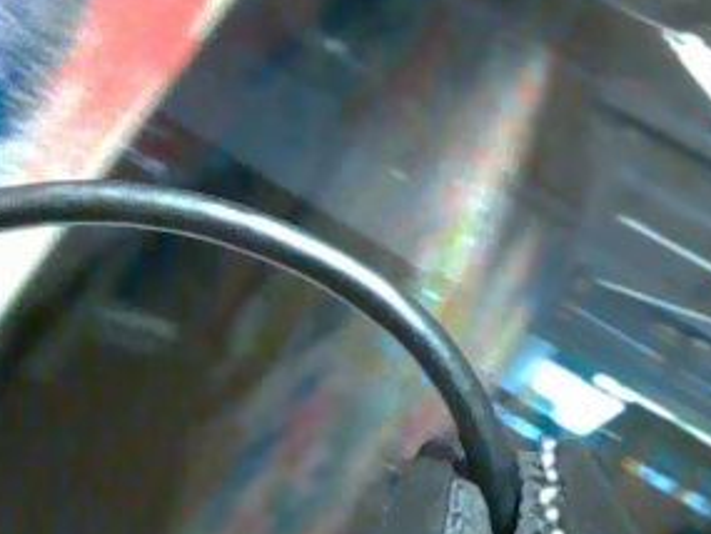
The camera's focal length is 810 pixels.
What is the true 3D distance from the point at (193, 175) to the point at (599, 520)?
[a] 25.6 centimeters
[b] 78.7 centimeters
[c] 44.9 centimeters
[b]
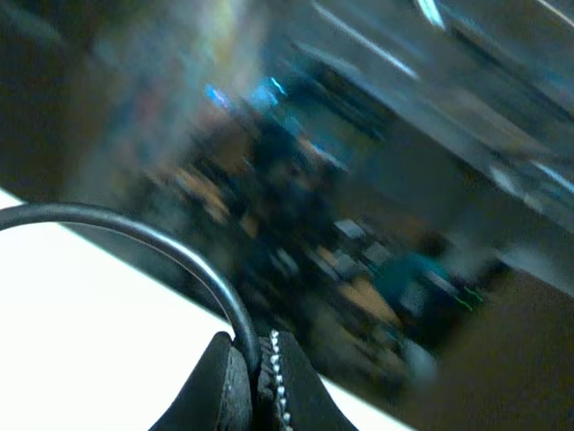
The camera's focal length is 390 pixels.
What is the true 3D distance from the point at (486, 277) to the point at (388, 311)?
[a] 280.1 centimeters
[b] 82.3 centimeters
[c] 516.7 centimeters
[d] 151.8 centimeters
[b]
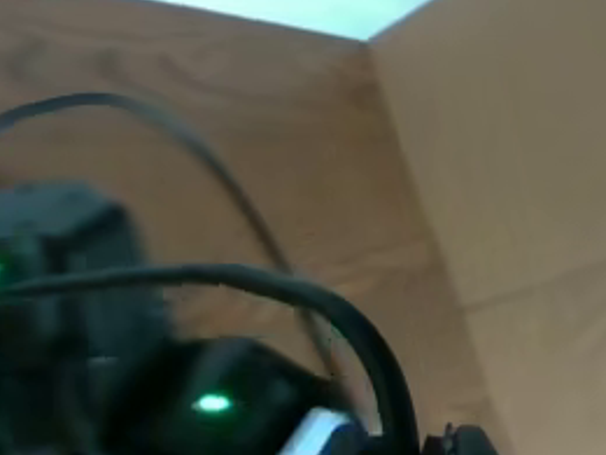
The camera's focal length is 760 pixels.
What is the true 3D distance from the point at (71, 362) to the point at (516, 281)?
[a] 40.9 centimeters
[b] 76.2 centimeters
[b]
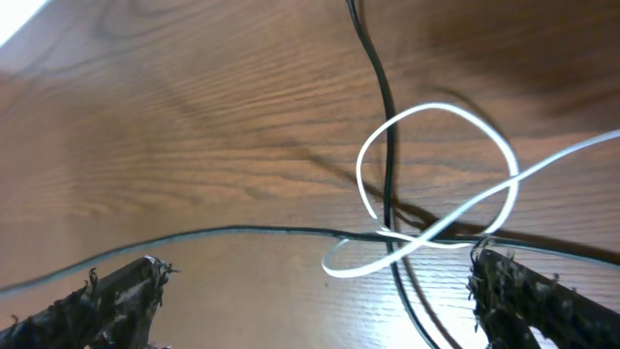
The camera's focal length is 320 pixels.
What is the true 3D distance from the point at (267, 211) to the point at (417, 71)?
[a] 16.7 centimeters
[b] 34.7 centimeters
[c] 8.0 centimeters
[a]
